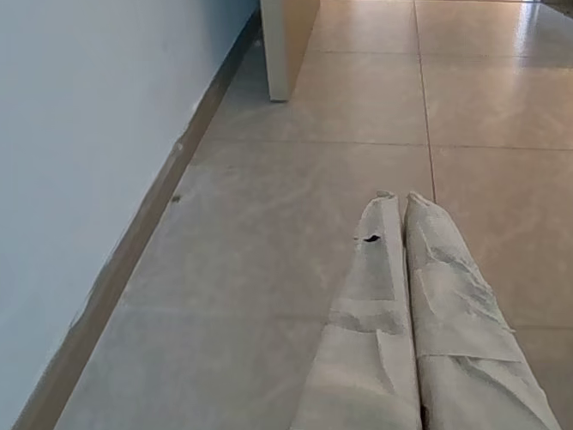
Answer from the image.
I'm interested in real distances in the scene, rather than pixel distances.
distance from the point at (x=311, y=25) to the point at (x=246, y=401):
1.68 meters
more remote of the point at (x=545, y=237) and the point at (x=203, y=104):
The point at (x=203, y=104)
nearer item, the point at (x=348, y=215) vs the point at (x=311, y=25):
The point at (x=348, y=215)
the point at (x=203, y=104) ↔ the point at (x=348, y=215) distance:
0.59 meters
